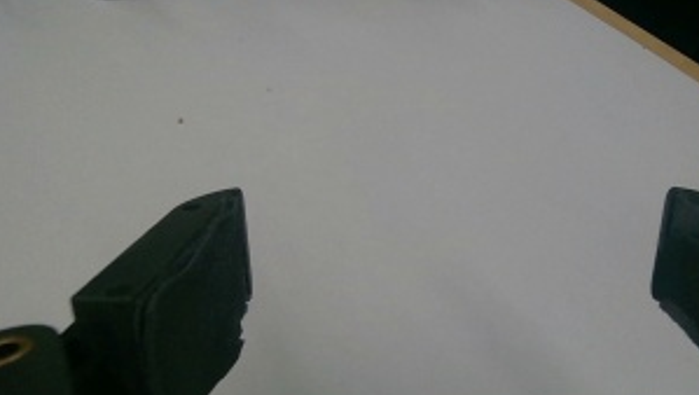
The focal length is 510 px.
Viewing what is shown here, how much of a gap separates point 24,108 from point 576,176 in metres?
0.24

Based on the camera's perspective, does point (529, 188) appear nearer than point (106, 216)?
No

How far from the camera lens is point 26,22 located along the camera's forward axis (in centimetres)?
24.8

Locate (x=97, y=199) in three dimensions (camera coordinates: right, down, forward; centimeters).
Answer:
(-8.6, 0.1, 18.6)

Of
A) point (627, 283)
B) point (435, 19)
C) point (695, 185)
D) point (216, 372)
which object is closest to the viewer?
point (216, 372)

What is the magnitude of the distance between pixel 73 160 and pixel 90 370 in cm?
15.0

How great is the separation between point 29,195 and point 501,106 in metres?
0.22

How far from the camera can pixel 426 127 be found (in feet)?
0.82

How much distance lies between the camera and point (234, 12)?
0.954 feet

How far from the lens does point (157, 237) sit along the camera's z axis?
0.08 meters

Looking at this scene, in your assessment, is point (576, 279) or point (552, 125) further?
point (552, 125)

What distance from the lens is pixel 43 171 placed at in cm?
19.0

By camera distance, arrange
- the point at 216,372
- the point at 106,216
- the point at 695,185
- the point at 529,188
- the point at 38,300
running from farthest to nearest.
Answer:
the point at 695,185, the point at 529,188, the point at 106,216, the point at 38,300, the point at 216,372

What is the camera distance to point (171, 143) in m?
0.21

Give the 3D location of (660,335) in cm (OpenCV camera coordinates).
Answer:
(12.2, 5.5, 18.8)

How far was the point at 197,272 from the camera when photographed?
77 mm

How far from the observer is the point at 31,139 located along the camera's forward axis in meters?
0.20

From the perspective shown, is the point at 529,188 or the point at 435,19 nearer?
the point at 529,188

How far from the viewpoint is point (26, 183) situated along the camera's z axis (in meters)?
0.19

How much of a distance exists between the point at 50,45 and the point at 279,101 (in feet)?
0.34

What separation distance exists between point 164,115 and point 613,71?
0.29m

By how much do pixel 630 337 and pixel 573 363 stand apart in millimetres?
31

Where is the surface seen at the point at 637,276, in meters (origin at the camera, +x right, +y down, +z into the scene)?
(0.124, 0.035, 0.208)
